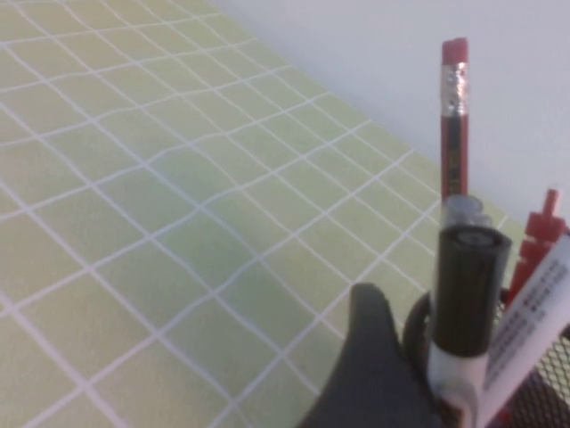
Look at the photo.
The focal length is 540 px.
> What's the distance between the point at [563, 80] and the point at [225, 87] in centimeters?
Around 25.8cm, point to point.
> Distance of the red-topped pencil at [453, 116] from the lens in centimeters?
14.8cm, roughly.
> the camera and the point at [557, 36] less than 17cm apart? (yes/no)
no
> Can you tell me whether the red pen at [539, 233] or the point at [563, 80] is closer to the camera?
The closer one is the red pen at [539, 233].
> Range to the point at [362, 91] in centimeters?
Approximately 50.2cm.
> Compare the depth of the point at [225, 87] and the point at [290, 28]; which is closer to the camera?
The point at [225, 87] is closer.
> In this image, is the point at [199, 179] over 70cm away from the camera? (yes/no)
no
